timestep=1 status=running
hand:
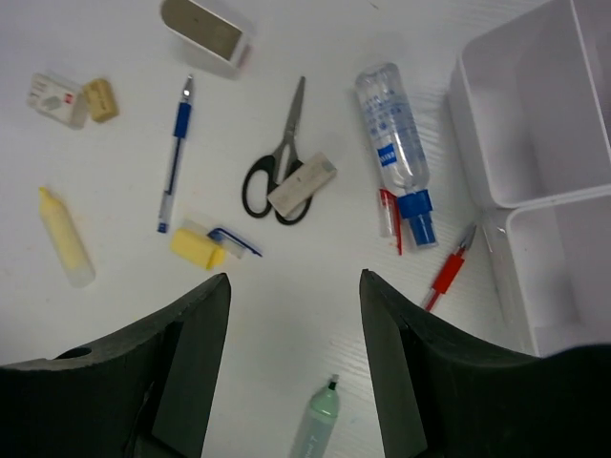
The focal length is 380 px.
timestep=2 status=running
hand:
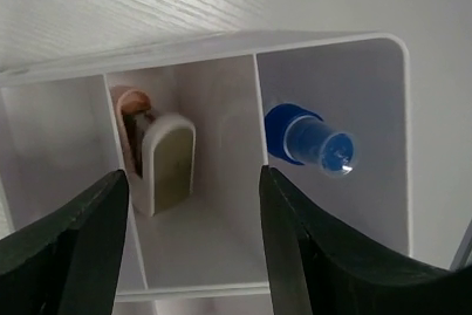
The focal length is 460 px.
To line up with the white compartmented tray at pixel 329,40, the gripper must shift right.
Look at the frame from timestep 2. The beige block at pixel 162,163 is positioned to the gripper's left.
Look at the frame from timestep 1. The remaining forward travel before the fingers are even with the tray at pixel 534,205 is 4.8 cm.
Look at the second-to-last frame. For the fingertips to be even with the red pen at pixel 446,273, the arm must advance 6.7 cm.
